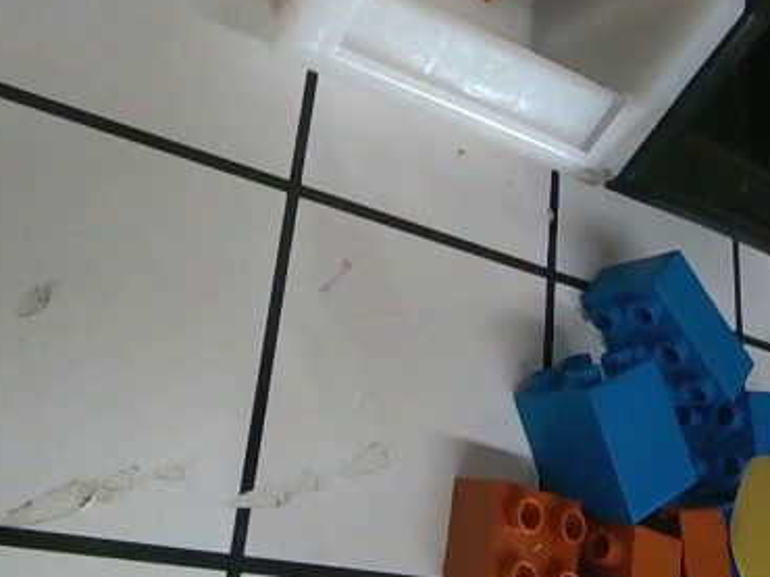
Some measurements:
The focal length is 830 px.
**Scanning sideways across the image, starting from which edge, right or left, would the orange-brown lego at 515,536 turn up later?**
left

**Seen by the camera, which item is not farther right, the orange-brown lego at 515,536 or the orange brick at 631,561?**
the orange-brown lego

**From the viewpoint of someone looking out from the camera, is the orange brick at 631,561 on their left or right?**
right

